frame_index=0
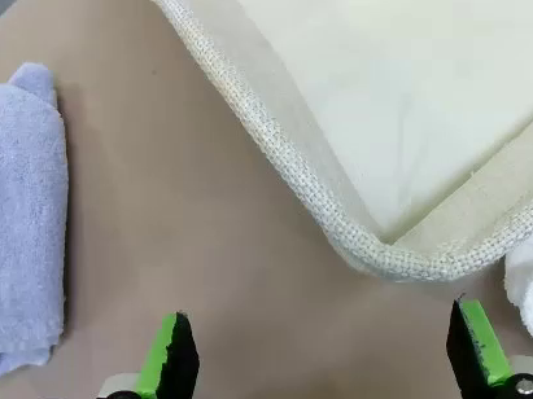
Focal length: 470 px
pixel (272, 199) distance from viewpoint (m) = 0.251
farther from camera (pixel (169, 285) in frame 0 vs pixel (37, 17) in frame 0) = pixel (37, 17) in frame 0
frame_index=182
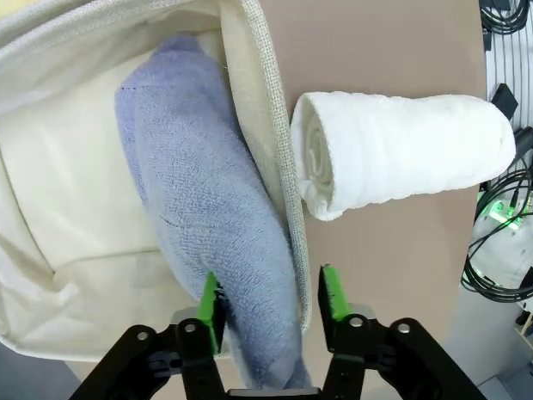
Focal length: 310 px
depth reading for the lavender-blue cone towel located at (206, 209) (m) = 0.136
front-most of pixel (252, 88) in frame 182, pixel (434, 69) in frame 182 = pixel (252, 88) in frame 182
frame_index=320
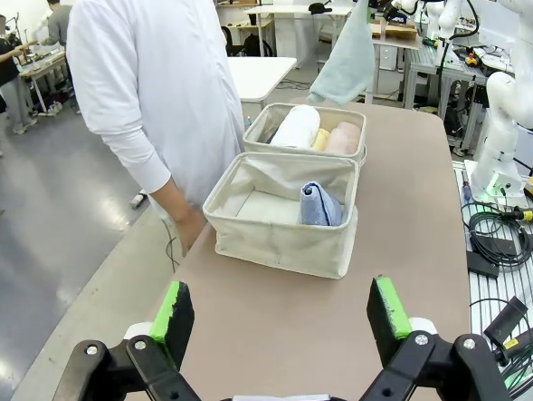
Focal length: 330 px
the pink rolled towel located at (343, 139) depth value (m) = 0.804
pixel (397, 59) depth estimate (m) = 3.316
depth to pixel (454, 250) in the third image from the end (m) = 0.103
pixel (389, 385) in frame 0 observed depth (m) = 0.228
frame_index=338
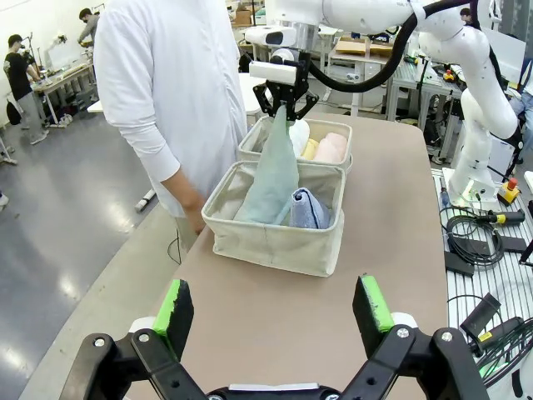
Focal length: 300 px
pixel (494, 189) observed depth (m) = 0.903
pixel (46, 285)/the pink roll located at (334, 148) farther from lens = pixel (46, 285)
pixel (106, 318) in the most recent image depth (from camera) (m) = 1.471
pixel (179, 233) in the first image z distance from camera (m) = 0.261
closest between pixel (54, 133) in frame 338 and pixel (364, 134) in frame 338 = pixel (364, 134) in frame 338
